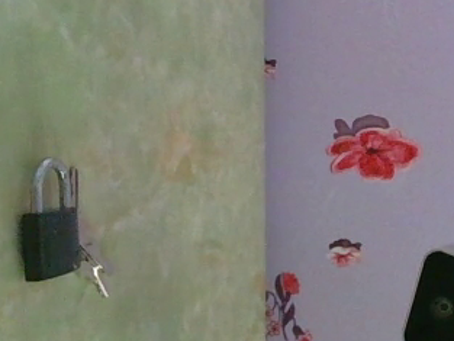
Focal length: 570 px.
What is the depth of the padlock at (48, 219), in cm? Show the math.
Physical size ~ 4.9 cm
Edges: (43, 162), (53, 277)
Size in pixels = sqrt((53 - 43)**2 + (277 - 162)**2) = 115 px
Depth = focal length * physical size / size in pixels = 570 * 4.9 / 115 = 24.3 cm
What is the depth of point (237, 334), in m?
0.57
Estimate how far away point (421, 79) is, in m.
0.75
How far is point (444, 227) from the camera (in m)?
0.74
